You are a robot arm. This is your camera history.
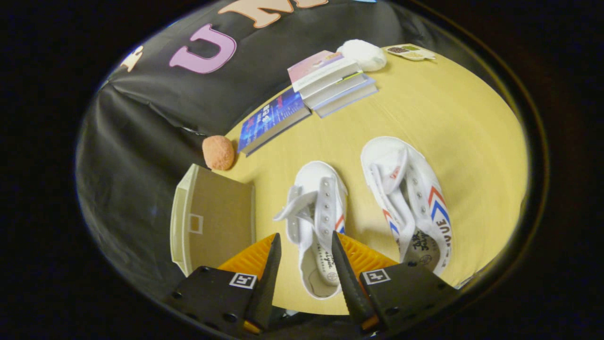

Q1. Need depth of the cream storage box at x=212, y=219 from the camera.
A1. 24.9 centimetres

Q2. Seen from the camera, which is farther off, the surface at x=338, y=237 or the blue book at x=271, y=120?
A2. the blue book at x=271, y=120

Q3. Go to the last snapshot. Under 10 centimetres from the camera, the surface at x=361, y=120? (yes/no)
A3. no

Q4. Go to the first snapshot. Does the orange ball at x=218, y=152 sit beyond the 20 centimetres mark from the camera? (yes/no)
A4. yes

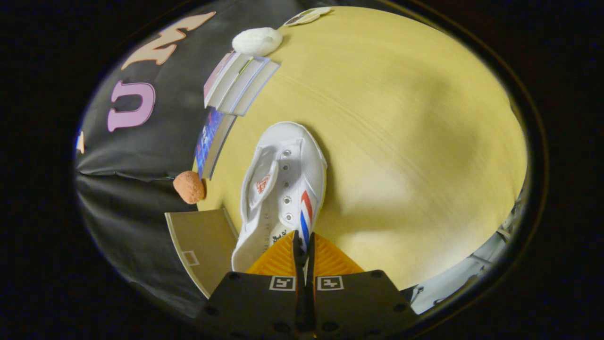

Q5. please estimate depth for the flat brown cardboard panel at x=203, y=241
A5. 25.6 centimetres

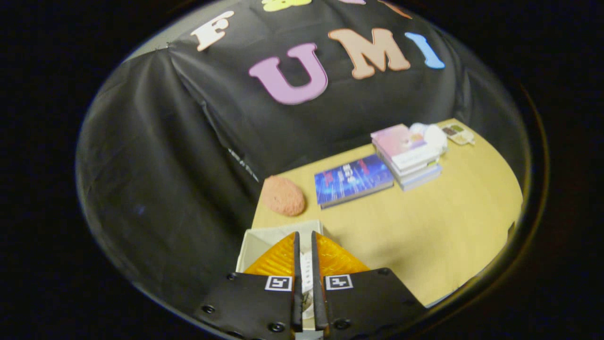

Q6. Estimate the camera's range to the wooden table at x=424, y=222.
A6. 31.4 centimetres

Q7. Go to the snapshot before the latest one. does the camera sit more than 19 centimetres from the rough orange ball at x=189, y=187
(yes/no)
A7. yes

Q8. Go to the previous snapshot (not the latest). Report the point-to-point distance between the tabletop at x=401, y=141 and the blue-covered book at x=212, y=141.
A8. 43.0 centimetres

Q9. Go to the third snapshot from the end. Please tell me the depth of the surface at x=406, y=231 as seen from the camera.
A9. 13.2 centimetres

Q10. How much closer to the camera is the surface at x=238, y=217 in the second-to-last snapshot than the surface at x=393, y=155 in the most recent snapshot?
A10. 8.7 centimetres

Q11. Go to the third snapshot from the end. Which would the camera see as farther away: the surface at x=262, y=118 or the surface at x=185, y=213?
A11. the surface at x=262, y=118

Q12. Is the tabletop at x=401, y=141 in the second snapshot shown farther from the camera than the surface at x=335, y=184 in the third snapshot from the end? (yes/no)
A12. no

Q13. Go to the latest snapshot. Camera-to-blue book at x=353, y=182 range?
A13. 50.7 centimetres

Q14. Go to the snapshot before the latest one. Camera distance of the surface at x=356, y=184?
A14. 17.4 centimetres

